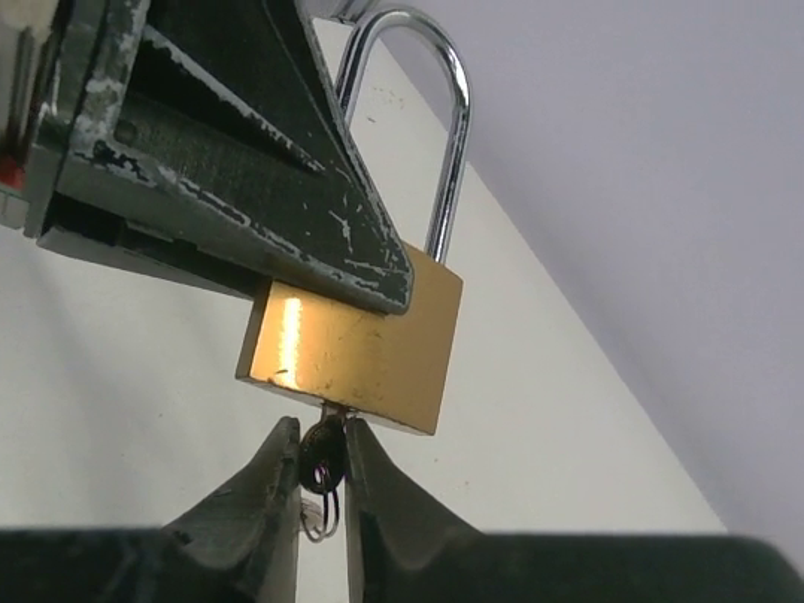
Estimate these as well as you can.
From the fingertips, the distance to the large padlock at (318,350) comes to 3cm.
